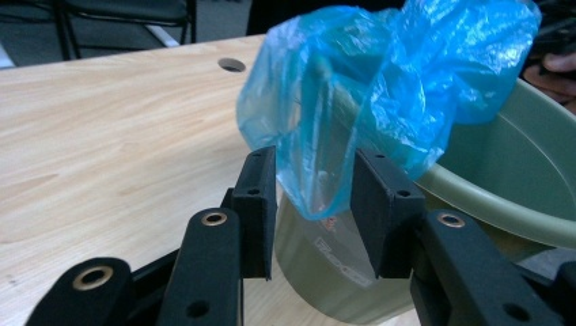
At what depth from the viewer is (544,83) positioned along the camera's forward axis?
1.041 feet

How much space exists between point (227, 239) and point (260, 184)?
2.2 cm

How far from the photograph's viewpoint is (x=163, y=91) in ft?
1.40

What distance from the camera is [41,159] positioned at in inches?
11.65

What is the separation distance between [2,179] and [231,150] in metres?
0.22

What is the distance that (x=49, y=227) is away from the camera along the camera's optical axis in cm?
25.3

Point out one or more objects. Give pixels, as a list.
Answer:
- bag (381, 88)

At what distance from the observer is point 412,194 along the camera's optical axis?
7.5cm

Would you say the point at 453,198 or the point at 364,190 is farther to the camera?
the point at 453,198

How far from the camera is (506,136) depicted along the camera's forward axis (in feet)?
0.81

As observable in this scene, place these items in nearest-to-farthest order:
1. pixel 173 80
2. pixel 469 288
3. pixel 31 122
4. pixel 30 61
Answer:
pixel 469 288, pixel 31 122, pixel 173 80, pixel 30 61

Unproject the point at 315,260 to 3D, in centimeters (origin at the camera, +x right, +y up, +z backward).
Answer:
(2.1, -7.5, -22.7)

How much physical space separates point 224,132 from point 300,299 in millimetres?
233

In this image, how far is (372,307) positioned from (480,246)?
0.19 m

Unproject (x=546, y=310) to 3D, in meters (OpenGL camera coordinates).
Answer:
(0.042, -0.024, -0.048)

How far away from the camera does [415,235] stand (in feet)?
0.25

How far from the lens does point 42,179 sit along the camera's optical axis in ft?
0.92

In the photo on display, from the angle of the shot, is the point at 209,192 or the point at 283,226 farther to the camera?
the point at 209,192
